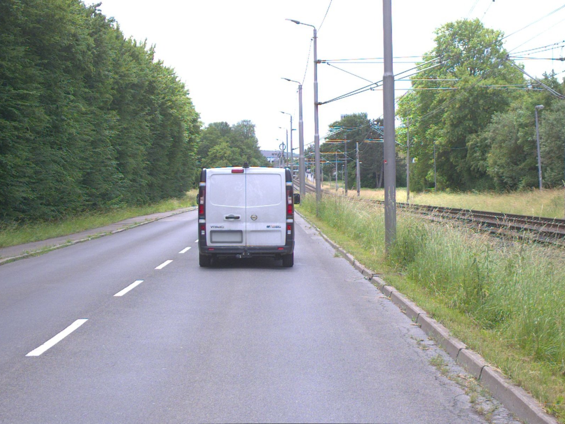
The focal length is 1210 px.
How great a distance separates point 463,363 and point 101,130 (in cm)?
5316

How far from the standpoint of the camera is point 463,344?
438 inches

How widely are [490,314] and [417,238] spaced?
25.3ft

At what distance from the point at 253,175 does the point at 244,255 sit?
147 centimetres

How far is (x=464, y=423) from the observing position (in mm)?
7895

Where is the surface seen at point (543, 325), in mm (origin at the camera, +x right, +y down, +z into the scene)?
(2325, 1009, 10774)

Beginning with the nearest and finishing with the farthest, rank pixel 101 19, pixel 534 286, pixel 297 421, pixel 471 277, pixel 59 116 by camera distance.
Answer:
pixel 297 421, pixel 534 286, pixel 471 277, pixel 59 116, pixel 101 19

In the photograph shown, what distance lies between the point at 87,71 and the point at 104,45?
4.78 metres

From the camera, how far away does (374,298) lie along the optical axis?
1649 cm

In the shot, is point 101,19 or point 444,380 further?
point 101,19

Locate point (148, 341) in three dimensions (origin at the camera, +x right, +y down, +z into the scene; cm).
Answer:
(-131, 125, 1184)

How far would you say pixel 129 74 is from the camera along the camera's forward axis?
7487 centimetres

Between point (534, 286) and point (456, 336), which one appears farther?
point (534, 286)

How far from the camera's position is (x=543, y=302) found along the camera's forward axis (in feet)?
35.6

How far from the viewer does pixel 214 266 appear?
22.7 meters

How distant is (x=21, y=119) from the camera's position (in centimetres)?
4267

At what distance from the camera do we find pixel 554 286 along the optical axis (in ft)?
40.7

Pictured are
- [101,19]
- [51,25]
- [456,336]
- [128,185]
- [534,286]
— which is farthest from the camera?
[128,185]

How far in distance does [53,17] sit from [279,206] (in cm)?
2621

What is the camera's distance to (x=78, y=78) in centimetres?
5185

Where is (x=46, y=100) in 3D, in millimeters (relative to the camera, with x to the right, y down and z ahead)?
(-8937, -4195, 45726)

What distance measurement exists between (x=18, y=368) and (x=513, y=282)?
19.9 ft
